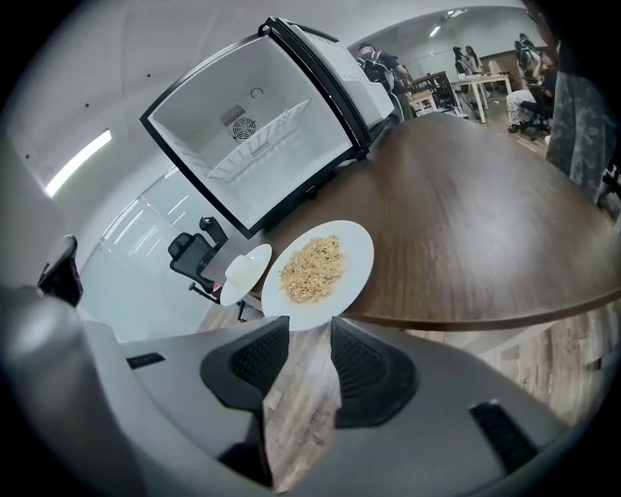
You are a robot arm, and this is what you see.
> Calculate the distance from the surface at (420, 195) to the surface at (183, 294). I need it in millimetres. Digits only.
3275
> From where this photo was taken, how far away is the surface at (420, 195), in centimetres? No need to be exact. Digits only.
15
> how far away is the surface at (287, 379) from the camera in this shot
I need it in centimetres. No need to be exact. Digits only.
84
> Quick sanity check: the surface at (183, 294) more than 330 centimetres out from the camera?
nope
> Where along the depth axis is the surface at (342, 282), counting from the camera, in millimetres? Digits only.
133
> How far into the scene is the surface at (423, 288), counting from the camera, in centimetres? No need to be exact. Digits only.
9
